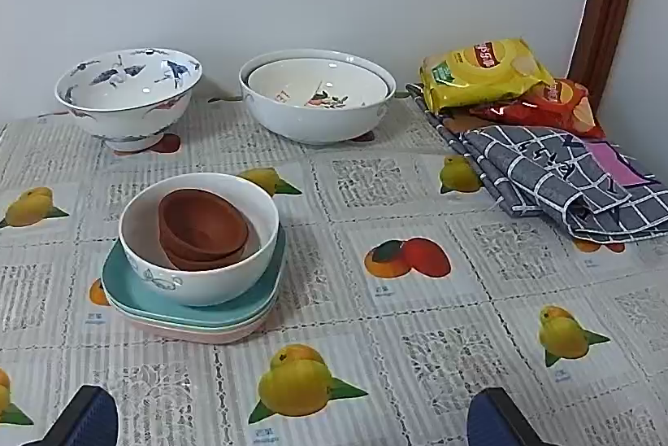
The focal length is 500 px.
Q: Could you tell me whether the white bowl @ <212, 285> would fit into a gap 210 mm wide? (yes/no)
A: yes
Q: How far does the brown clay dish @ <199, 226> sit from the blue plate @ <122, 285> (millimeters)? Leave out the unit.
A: 79
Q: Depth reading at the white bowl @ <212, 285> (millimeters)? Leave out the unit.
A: 342
